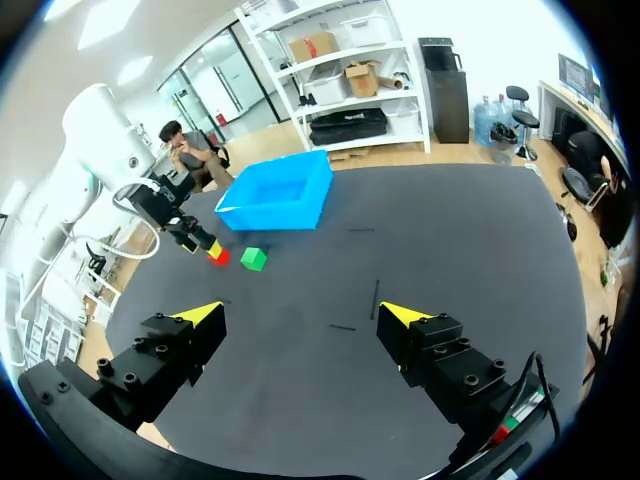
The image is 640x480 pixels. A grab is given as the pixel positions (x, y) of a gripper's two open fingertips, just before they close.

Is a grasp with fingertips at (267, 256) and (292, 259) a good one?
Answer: No

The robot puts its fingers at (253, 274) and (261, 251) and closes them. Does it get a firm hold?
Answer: Yes

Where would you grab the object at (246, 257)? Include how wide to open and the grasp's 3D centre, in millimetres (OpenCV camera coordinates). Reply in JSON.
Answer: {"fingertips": [[248, 275], [263, 248]], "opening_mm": 60, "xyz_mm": [-97, 53, 379]}

